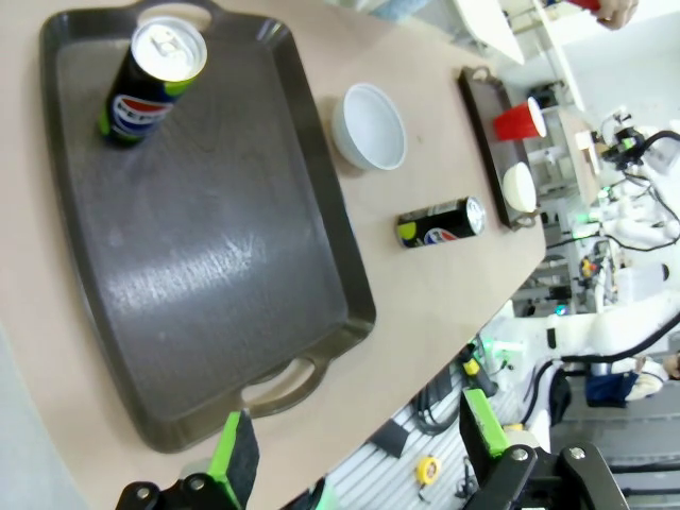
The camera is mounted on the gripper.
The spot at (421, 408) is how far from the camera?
Roughly 74.6 cm.
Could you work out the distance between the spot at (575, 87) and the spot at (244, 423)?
Looks like 401.0 cm.
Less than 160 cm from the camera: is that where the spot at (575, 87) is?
no
